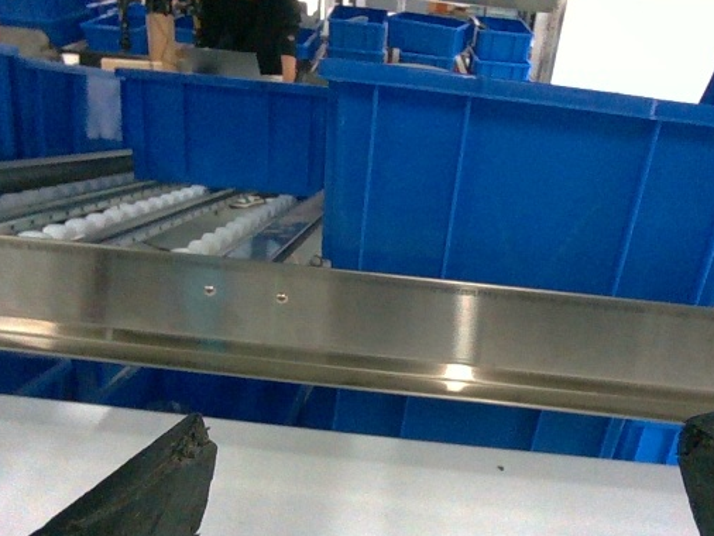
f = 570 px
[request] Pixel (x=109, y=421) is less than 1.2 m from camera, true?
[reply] yes
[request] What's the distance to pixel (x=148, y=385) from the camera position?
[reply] about 1.081 m
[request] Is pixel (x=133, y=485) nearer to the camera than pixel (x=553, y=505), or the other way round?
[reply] pixel (x=133, y=485)
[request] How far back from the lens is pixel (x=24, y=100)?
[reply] about 0.916 m
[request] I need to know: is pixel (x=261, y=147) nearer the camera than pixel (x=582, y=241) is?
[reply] no
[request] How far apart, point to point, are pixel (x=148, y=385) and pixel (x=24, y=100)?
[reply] about 0.513 m
